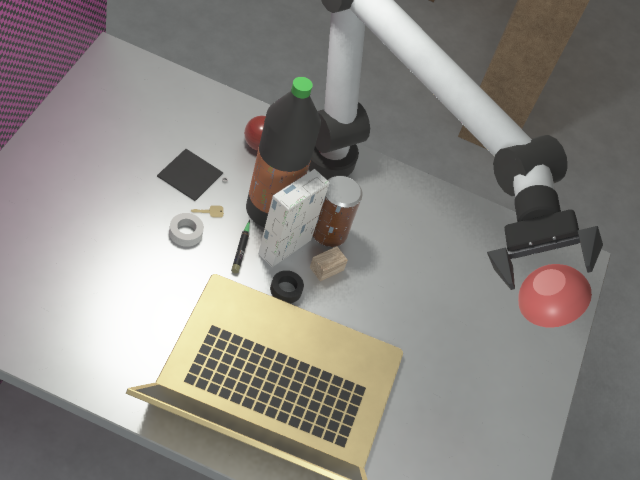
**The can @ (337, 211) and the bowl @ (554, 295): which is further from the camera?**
Seen from the camera, of the can @ (337, 211) and the bowl @ (554, 295) the further one is the can.

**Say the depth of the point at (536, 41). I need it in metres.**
From the look of it, the point at (536, 41) is 2.66 m from the camera.

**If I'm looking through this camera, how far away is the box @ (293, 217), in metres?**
The camera sees the box @ (293, 217) at a depth of 1.61 m.

